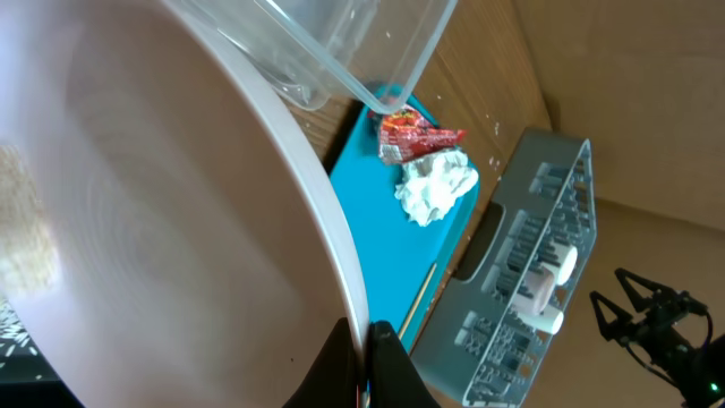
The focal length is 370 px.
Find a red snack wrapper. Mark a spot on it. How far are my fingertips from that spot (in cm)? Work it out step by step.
Where the fingertips would meet: pixel (359, 335), depth ≈ 9.5 cm
Red snack wrapper: pixel (409, 137), depth ≈ 39.6 cm
Ahead = object depth − fingertip depth = 39.6 − 9.5 = 30.1 cm
Right of the fingertips ≈ 5.0 cm
Down from the fingertips ≈ -10.6 cm
Total distance = √(ahead² + right² + down²) = √(30.1² + 5.0² + (-10.6)²) = 32.3 cm
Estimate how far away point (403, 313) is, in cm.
54.5
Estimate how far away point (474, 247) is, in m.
0.638
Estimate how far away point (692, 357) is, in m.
0.574
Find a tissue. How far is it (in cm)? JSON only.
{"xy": [438, 176], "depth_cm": 44.3}
